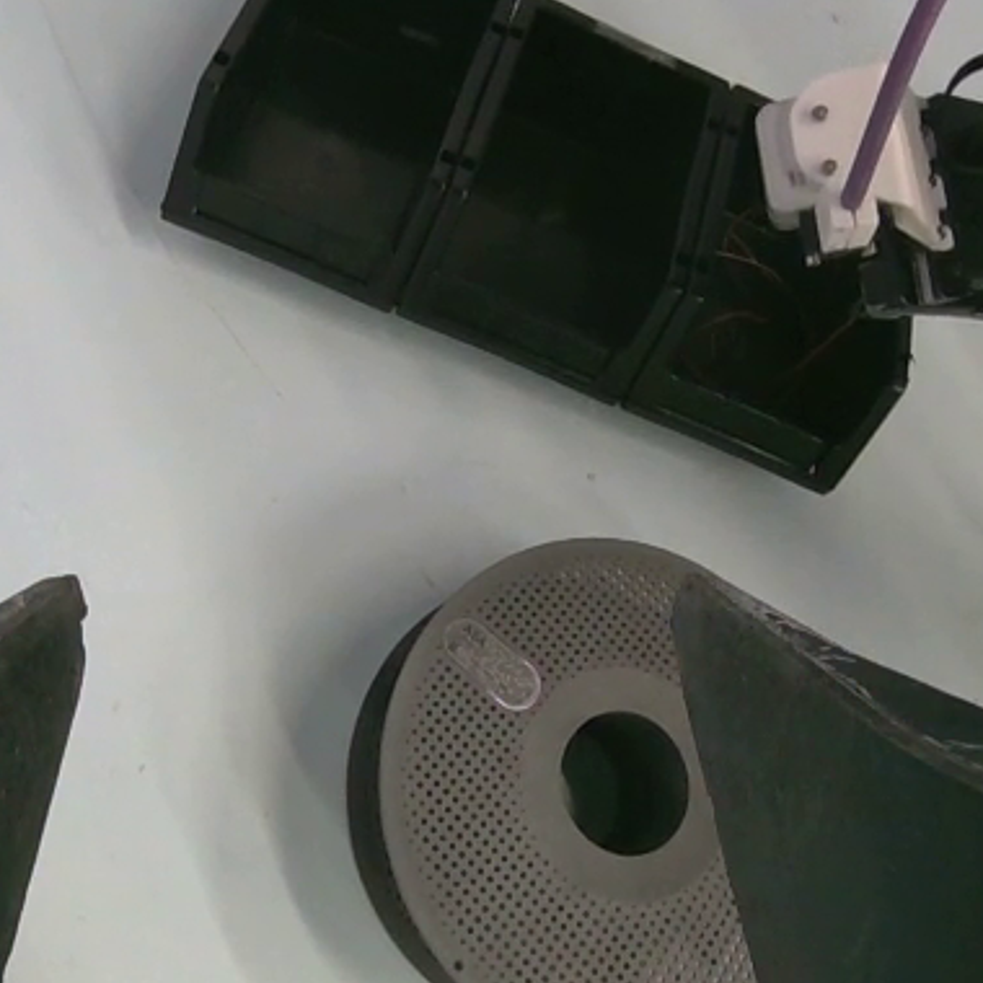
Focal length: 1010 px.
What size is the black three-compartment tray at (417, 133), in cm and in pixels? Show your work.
Actual size ≈ 35.9 cm
Edges: (220, 47), (910, 335)
Apparent size = √((910 − 220)² + (335 − 47)²) = 748 px
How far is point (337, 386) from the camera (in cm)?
50.1
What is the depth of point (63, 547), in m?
0.44
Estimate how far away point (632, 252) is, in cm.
55.0
